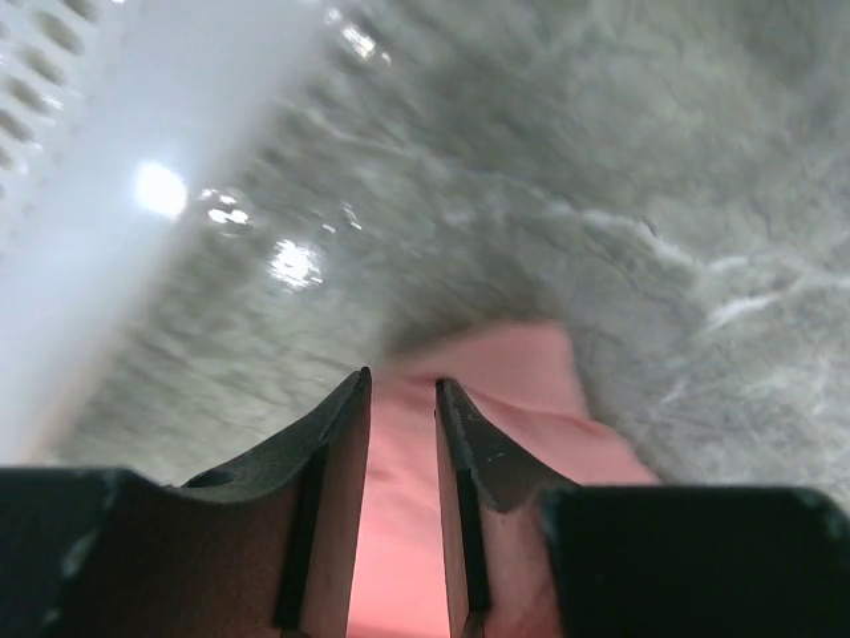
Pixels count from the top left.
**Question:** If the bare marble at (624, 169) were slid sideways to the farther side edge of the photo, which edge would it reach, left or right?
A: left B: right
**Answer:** A

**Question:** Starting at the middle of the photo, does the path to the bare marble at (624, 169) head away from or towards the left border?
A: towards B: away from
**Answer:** B

